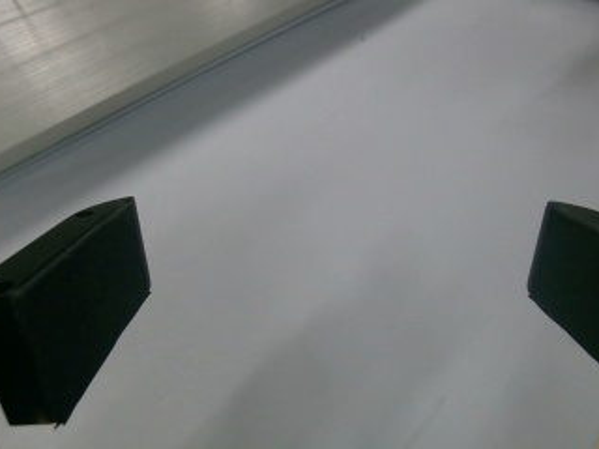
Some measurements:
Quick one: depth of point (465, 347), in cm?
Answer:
15.4
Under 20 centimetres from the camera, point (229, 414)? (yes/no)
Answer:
Yes
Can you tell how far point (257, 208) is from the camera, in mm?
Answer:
195
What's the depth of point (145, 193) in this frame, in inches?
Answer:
7.9
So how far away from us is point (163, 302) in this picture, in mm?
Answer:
168
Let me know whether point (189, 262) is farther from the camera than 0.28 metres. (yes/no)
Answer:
No
